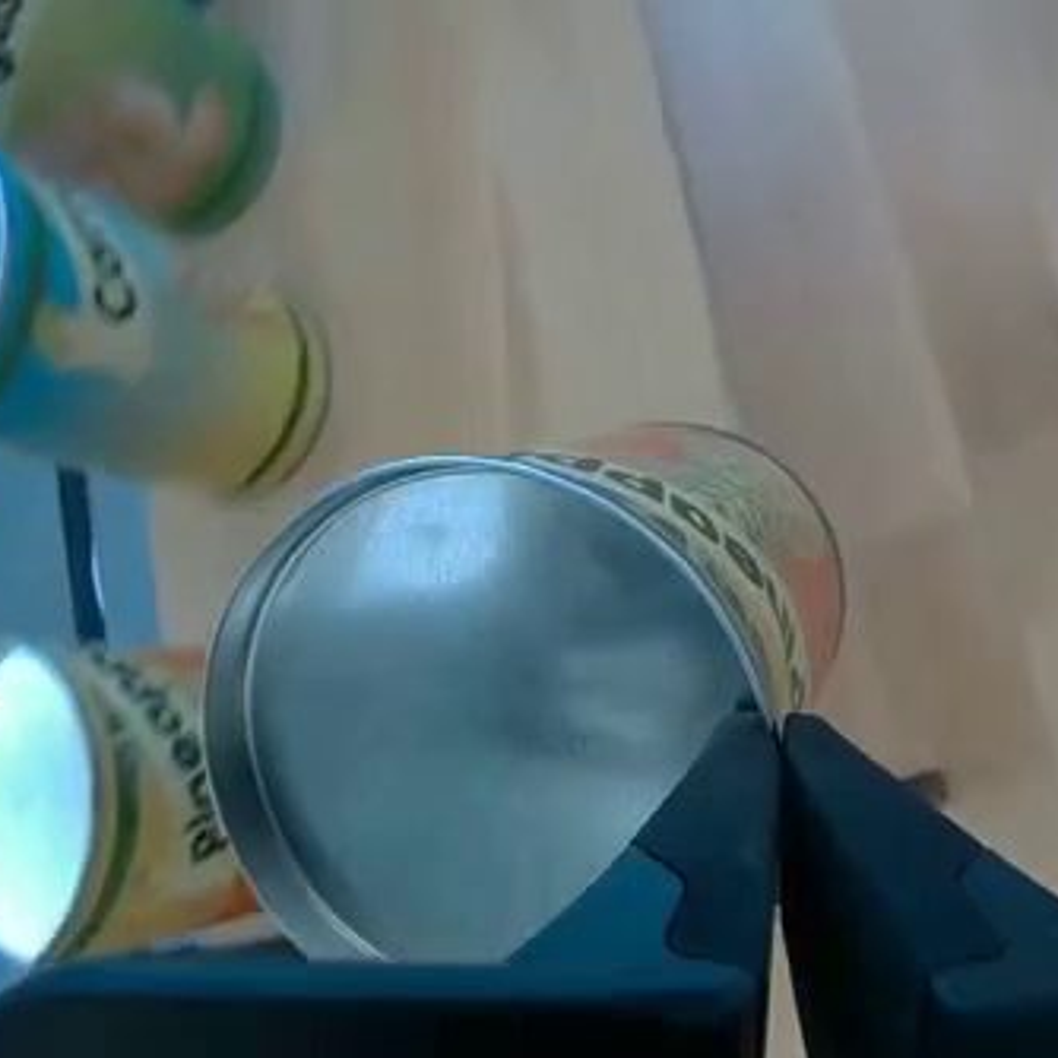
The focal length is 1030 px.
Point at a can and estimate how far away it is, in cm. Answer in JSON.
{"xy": [17, 327], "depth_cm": 21.8}
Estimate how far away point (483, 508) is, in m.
0.115
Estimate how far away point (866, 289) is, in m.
0.391
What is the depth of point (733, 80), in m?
0.422
